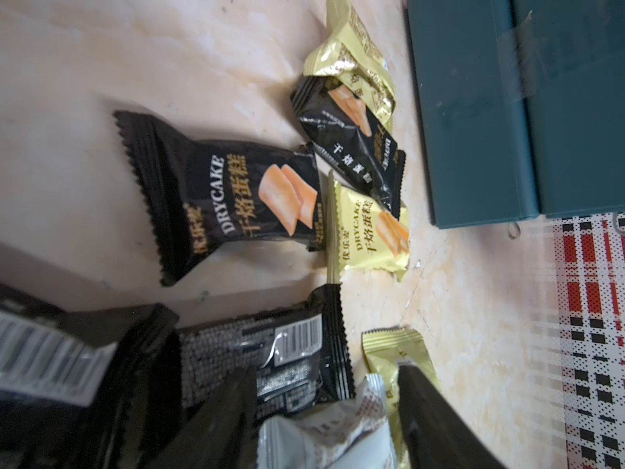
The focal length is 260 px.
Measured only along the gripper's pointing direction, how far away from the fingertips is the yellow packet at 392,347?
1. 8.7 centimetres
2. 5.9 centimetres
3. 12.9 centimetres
2
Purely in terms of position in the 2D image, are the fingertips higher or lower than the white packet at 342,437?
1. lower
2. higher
2
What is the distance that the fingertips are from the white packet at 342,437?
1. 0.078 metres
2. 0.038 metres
2
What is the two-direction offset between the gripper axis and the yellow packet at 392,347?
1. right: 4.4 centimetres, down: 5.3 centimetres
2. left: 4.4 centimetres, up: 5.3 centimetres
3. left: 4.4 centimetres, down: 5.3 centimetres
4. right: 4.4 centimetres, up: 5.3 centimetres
1
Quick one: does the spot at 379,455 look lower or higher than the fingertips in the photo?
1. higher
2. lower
2
